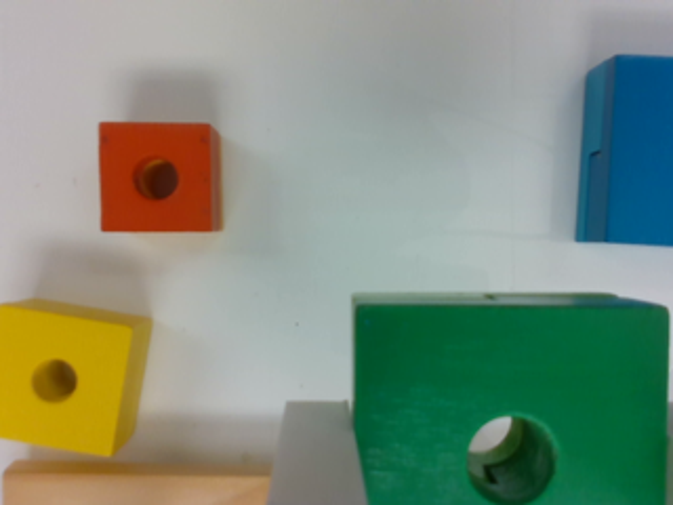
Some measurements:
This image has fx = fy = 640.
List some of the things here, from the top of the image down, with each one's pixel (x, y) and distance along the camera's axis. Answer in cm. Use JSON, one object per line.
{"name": "red wooden block", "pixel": [154, 177], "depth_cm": 25.4}
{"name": "blue wooden block", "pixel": [625, 194], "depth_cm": 24.5}
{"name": "yellow wooden block", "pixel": [70, 375], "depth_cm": 25.9}
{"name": "natural wood block", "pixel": [26, 482], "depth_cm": 24.8}

